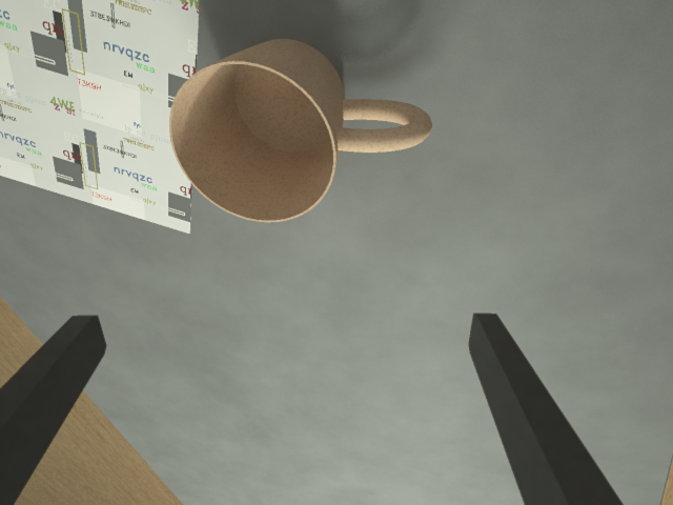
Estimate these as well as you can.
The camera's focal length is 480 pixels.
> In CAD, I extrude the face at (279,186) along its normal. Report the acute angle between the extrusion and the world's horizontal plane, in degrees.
6
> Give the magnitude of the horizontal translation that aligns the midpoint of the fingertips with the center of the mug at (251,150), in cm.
6
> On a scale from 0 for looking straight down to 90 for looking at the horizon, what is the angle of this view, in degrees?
39
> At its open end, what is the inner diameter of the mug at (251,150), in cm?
7
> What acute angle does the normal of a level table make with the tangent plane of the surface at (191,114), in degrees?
6
